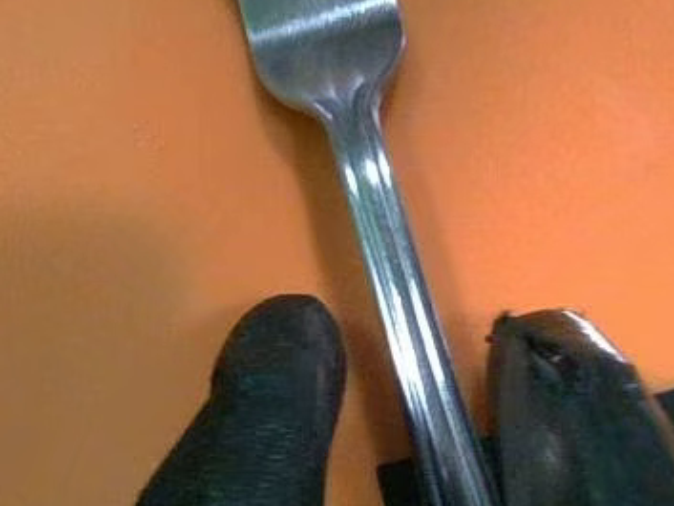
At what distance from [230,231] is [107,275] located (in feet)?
0.062

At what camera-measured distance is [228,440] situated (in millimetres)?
69

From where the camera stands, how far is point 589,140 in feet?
0.368

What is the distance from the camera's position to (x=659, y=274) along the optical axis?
10.5 cm

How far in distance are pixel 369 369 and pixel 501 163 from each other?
0.035 meters

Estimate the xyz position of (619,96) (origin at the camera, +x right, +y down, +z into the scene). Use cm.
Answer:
(4.1, -2.3, 11.3)

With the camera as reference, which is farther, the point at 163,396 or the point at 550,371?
the point at 163,396

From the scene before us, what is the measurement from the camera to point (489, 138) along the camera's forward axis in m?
0.113

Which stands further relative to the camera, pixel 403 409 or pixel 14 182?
pixel 14 182

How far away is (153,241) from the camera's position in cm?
11.4

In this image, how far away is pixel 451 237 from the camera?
10.9 cm

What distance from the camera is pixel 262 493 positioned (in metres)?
0.064

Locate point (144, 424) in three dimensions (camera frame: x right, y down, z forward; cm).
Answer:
(-2.6, 2.4, 10.7)

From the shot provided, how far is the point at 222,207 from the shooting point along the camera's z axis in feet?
0.375

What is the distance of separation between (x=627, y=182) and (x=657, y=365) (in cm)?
2.6

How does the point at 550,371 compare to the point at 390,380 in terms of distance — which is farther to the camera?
the point at 390,380

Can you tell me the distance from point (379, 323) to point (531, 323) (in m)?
0.021

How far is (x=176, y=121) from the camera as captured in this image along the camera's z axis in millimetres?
119

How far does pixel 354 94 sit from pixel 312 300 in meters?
0.031

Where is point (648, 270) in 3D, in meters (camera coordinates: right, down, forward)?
(0.042, 0.002, 0.105)

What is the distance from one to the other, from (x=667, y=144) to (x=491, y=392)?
46mm
